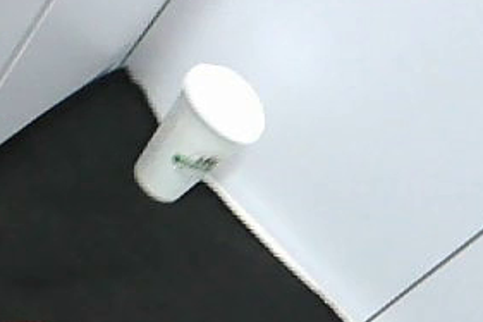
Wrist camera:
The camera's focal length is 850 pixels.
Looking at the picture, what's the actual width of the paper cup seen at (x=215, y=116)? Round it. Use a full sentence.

The true width of the paper cup seen at (x=215, y=116) is 7 centimetres.

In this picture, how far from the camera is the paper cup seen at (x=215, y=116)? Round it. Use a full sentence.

From the viewpoint of this photo, the paper cup seen at (x=215, y=116) is 79 centimetres away.

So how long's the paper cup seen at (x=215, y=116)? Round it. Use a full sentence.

Tip to tip, the paper cup seen at (x=215, y=116) measures about 14 centimetres.

